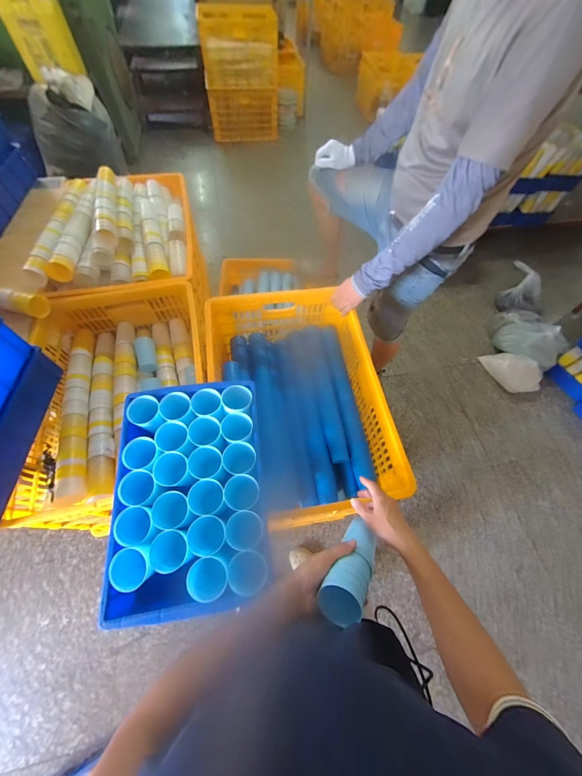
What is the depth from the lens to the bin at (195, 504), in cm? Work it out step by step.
Edges: (186, 385), (186, 619)
Actual size parallel to the image plane ≈ 46.0 cm
Apparent size = 619 - 385 = 234 px
Focal length ≈ 290 px
Distance = focal length · actual size / apparent size = 290 · 46.0 / 234 = 57.0 cm
